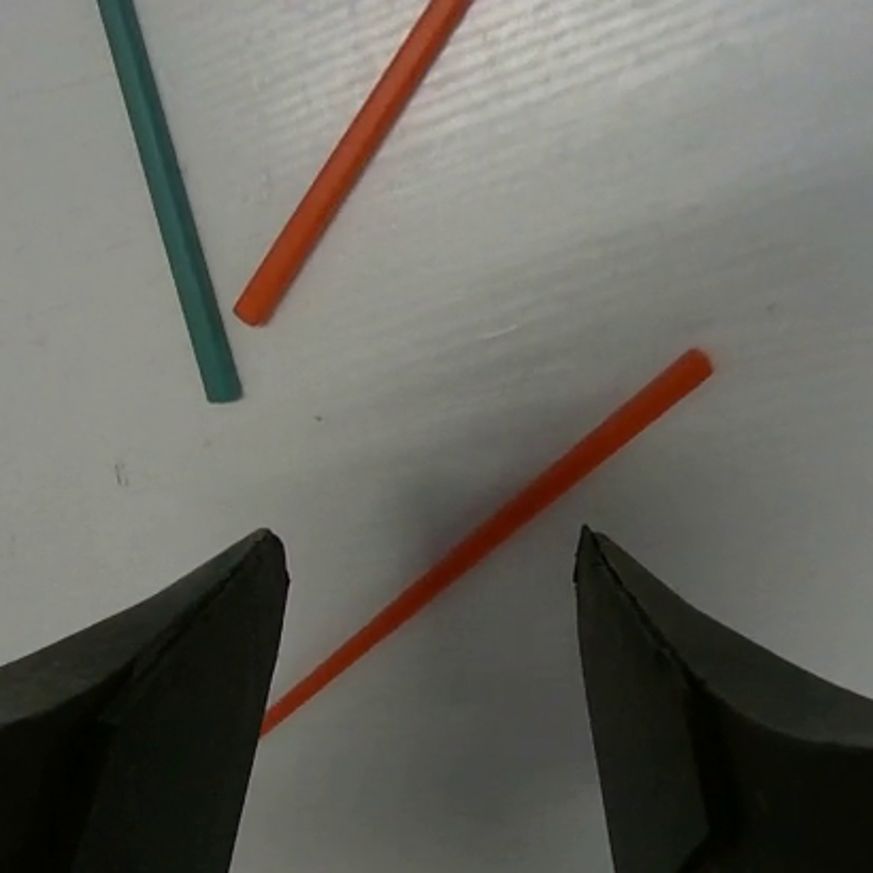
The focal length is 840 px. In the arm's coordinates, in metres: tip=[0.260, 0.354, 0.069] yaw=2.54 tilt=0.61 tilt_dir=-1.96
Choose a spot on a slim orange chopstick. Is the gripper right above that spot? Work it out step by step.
Slim orange chopstick: at (450, 3)
Spot straight below the gripper: (475, 465)
Offset right in the image ≈ -0.006 m
Offset up in the image ≈ 0.100 m
Image right, in the arm's axes = (cos(yaw), sin(yaw)) = (cos(2.54), sin(2.54)) = (-0.824, 0.566)
Image up, in the arm's axes = (-sin(yaw), cos(yaw)) = (-0.566, -0.824)
Move = offset right * image right + offset up * image up = -0.006 * (-0.824, 0.566) + 0.100 * (-0.566, -0.824) = (-0.052, -0.086) m
Target = tip + move = (0.260, 0.354) + (-0.052, -0.086) = (0.208, 0.268) m
Distance to move = sqrt((-0.052)^2 + (-0.086)^2) = 0.100 m
Lined up (within 0.02 m)? 0.100 >= 0.02, so no
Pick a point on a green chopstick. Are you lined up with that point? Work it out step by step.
Green chopstick: at (165, 192)
Spot straight below the gripper: (475, 465)
Offset right in the image ≈ -0.070 m
Offset up in the image ≈ 0.063 m
Image right, in the arm's axes = (cos(yaw), sin(yaw)) = (cos(2.54), sin(2.54)) = (-0.824, 0.566)
Image up, in the arm's axes = (-sin(yaw), cos(yaw)) = (-0.566, -0.824)
Move = offset right * image right + offset up * image up = -0.070 * (-0.824, 0.566) + 0.063 * (-0.566, -0.824) = (0.022, -0.092) m
Target = tip + move = (0.260, 0.354) + (0.022, -0.092) = (0.282, 0.262) m
Distance to move = sqrt(0.022^2 + (-0.092)^2) = 0.095 m
Lined up (within 0.02 m)? 0.095 >= 0.02, so no
